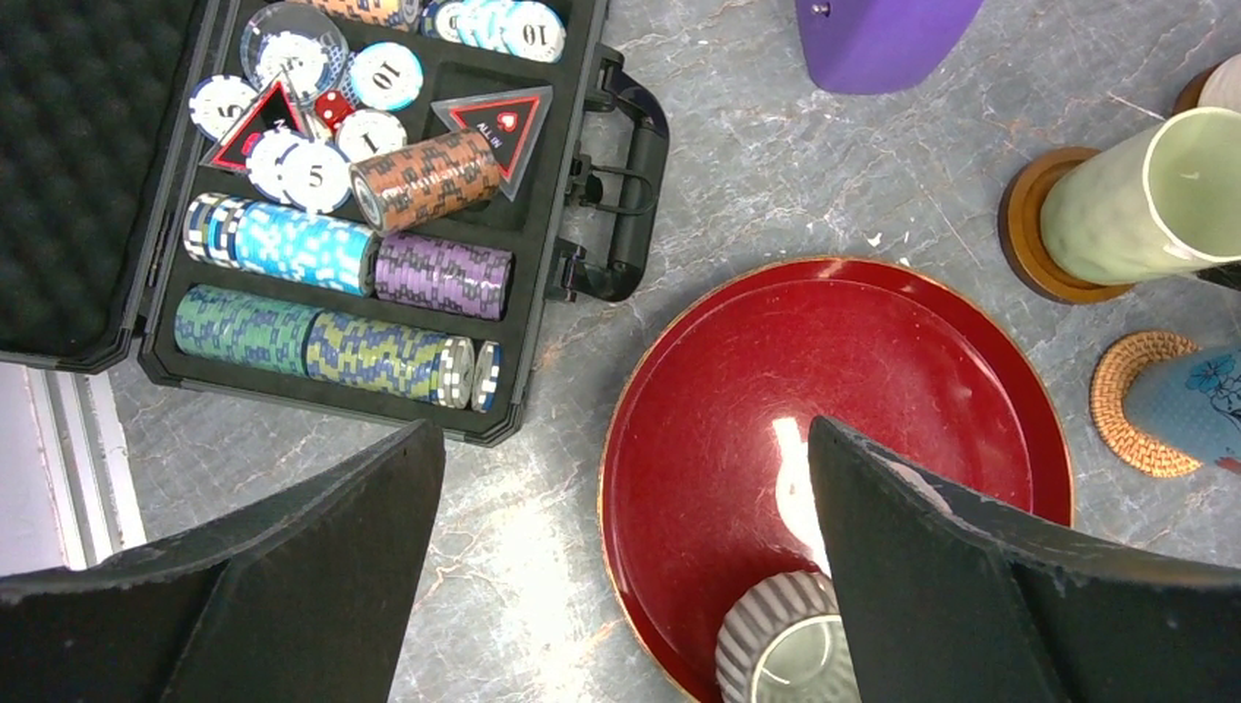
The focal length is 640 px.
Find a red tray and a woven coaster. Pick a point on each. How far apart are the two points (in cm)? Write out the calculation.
Red tray: pixel (837, 337), depth ~ 41.9 cm
Woven coaster: pixel (1143, 347), depth ~ 43.0 cm
Offset across the image ~ 21.5 cm
Depth offset = 43.0 - 41.9 = 1.1 cm
Distance = sqrt(offset across the image**2 + depth offset**2) = sqrt(21.5**2 + 1.1**2) = 21.5 cm
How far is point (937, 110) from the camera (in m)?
0.441
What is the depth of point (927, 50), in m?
0.394
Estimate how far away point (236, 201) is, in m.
0.340
